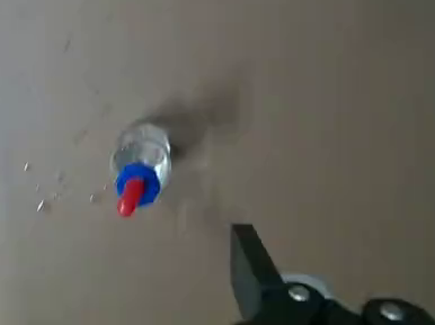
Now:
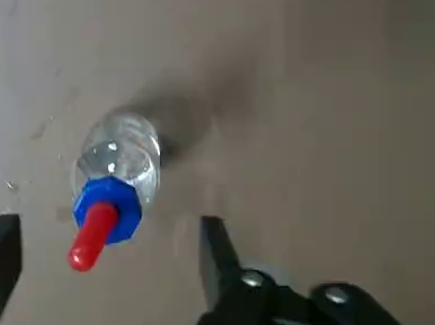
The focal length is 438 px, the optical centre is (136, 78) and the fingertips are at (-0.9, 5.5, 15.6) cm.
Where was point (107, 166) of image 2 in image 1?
[136, 157]
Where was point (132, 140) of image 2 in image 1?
[152, 141]
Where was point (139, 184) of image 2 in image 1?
[157, 170]
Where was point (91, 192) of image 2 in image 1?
[128, 171]
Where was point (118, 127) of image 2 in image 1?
[142, 132]
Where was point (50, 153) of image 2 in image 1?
[88, 152]
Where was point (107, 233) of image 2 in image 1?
[138, 197]
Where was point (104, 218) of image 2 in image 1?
[137, 186]
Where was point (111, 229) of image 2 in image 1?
[141, 195]
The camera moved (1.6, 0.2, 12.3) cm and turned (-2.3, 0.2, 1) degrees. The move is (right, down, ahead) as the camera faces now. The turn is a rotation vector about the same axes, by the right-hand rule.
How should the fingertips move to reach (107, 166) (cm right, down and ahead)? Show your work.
Same point in image 1: (136, 157)
Lens distortion: small
With the camera's turn undone = (136, 157) rotated by (2.3, -0.2, -1) degrees = (136, 139)
Disparity in x = 136 − 107 = 29 px
Pixels from centre = 136 − 136 = 0 px
Depth = (focal length × move right − pixels from centre × move ahead) / disparity = (438 × 1.6 − 0 × 12.3) / 29 = (700.8 − 0) / 29 = 700.8 / 29 = 24.2 cm
Right of the camera = (x − centre x) × depth / focal length = (107 − 136) × 24.2 / 438 = -1.6 cm
Down from the camera = (y − centre y) × depth / focal length = (166 − 78) × 24.2 / 438 = 4.9 cm
Offset = (right, down, depth) − fingertips = (-1.6, 4.9, 24.2) − (-0.9, 5.5, 15.6) = (-0.7, -0.6, 8.6) cm
Would the fingertips close on that exact spot? no
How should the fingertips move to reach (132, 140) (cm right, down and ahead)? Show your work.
Same point in image 1: (152, 141)
Lens distortion: small
With the camera's turn undone = (152, 141) rotated by (2.3, -0.2, -1) degrees = (151, 123)
Disparity in x = 151 − 132 = 19 px
Pixels from centre = 151 − 136 = 15 px
Depth = (focal length × move right − pixels from centre × move ahead) / disparity = (438 × 1.6 − 15 × 12.3) / 19 = (700.8 − 184.5) / 19 = 516.3 / 19 = 27.2 cm
Right of the camera = (x − centre x) × depth / focal length = (132 − 136) × 27.2 / 438 = -0.2 cm
Down from the camera = (y − centre y) × depth / focal length = (140 − 78) × 27.2 / 438 = 3.9 cm
Offset = (right, down, depth) − fingertips = (-0.2, 3.9, 27.2) − (-0.9, 5.5, 15.6) = (0.7, -1.6, 11.6) cm
Would the fingertips close on that exact spot? no
